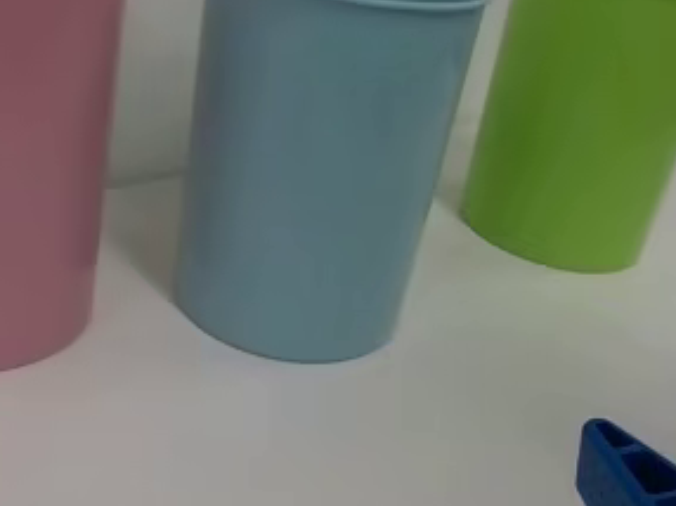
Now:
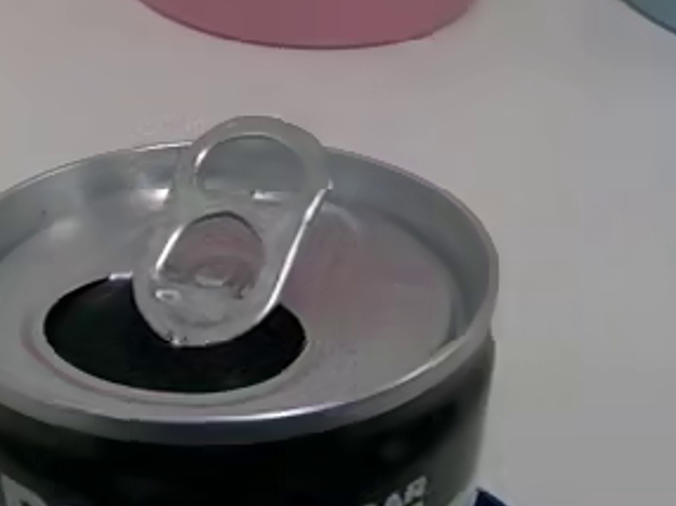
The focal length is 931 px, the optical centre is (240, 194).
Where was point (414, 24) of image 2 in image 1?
[44, 349]
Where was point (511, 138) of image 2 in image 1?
[101, 427]
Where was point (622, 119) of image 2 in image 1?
[171, 405]
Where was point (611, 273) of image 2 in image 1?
out of view
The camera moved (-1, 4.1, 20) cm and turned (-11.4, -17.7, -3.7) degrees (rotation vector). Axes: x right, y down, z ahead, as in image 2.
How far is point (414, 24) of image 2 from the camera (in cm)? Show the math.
Match in image 1: (44, 349)
Lens distortion: small
Corrected for the turn = (44, 349) rotated by (11.4, 17.7, 3.7) degrees = (333, 157)
Shift in y = 157 - 24 = 133 px
Pixels from centre = 157 - 194 = -37 px
Depth = (focal length * move down - pixels from centre * move ahead) / shift = (931 * 4.1 - (-37) * 20) / 133 = (3817.1 - (-740)) / 133 = 4557.1 / 133 = 34.3 cm
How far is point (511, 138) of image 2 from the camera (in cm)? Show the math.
Match in image 1: (101, 427)
Lens distortion: small
Corrected for the turn = (101, 427) rotated by (11.4, 17.7, 3.7) degrees = (383, 236)
Shift in x = 383 - 511 = -128 px
Pixels from centre = 383 - 240 = 143 px
Depth = (focal length * move right - pixels from centre * move ahead) / shift = (931 * (-1) - 143 * 20) / (-128) = (-931 - 2860) / (-128) = -3791 / (-128) = 29.6 cm
